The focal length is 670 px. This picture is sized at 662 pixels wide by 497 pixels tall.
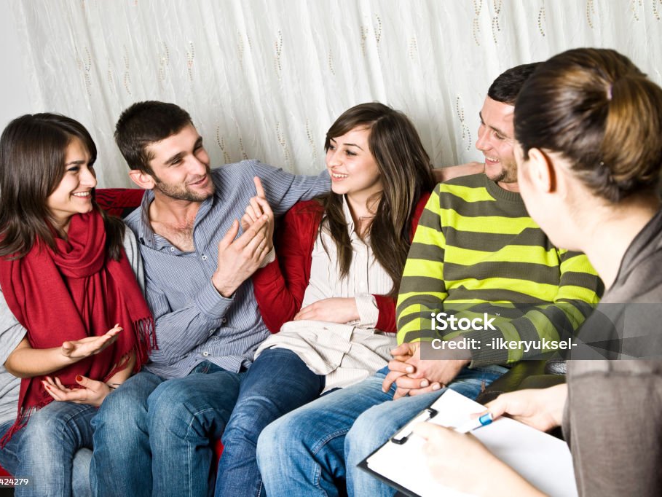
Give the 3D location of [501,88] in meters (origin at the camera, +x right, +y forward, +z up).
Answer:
(0.42, 1.66, 0.40)

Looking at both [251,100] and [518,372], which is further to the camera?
[251,100]

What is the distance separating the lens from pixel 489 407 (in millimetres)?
1182

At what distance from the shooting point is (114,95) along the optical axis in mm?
2796

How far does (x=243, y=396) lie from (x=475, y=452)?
92 cm

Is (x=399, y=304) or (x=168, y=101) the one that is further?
(x=168, y=101)

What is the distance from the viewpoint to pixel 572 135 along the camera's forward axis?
0.85 m

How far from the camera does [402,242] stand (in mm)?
1955

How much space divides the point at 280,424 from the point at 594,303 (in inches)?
31.3

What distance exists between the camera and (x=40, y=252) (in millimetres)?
1966

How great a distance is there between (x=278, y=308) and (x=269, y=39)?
3.35ft

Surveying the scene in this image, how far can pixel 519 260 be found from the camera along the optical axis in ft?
5.42

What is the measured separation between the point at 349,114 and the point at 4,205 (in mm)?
1038

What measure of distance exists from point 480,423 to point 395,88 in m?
1.41

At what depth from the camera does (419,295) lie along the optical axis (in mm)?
1722

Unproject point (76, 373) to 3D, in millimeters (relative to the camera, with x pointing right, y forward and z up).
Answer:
(-743, 1980, -365)

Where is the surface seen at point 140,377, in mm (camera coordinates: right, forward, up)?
(-562, 1998, -380)

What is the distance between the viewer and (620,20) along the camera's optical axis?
6.44 feet

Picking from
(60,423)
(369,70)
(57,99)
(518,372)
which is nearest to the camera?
(518,372)

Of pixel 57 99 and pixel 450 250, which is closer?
pixel 450 250

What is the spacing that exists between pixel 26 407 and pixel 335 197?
1.08 m

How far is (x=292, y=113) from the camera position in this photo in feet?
8.15

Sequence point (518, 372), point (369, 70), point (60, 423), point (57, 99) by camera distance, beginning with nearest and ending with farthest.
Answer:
point (518, 372), point (60, 423), point (369, 70), point (57, 99)
